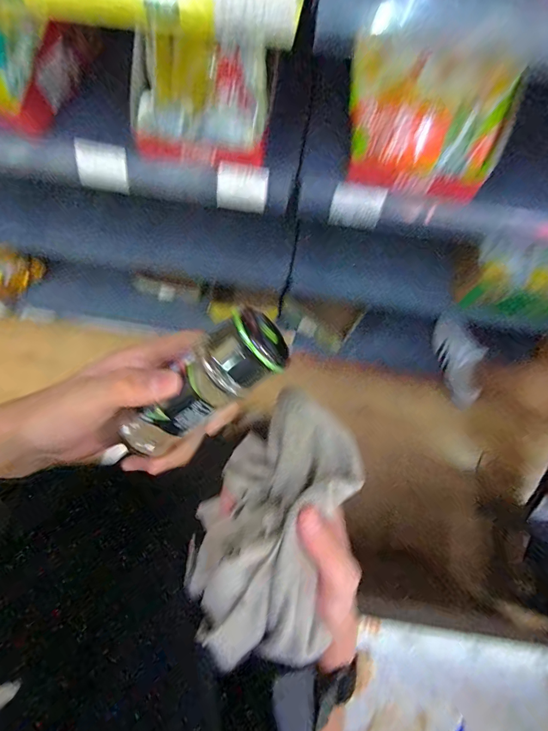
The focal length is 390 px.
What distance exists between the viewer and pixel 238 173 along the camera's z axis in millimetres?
528

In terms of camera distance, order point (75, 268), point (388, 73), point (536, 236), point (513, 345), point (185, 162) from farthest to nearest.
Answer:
point (75, 268)
point (513, 345)
point (536, 236)
point (185, 162)
point (388, 73)

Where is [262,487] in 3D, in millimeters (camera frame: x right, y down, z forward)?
(-7, 78, 247)

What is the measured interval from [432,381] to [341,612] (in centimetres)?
106.0

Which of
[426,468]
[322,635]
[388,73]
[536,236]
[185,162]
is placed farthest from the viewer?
[426,468]

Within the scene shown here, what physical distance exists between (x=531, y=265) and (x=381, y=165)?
1.477ft

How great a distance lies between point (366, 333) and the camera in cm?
115.6

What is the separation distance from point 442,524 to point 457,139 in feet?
3.691

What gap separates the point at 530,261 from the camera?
0.749 metres

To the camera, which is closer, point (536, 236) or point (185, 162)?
point (185, 162)

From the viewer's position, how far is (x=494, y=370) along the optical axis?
106.8cm

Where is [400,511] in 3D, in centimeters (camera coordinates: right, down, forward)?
(43.1, 49.8, 132.2)

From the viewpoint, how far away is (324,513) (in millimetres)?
221

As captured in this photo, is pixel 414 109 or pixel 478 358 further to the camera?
pixel 478 358

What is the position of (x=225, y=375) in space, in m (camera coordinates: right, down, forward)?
(-0.026, 0.005, 0.209)

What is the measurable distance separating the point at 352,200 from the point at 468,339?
73.2 centimetres

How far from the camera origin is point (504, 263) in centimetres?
76.6

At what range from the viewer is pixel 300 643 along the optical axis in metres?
0.231

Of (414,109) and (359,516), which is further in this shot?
(359,516)

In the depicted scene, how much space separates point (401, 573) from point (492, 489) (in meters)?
0.382

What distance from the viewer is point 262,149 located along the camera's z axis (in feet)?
1.673

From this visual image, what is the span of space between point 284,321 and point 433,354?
0.458m

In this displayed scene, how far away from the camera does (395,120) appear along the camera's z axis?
470 mm
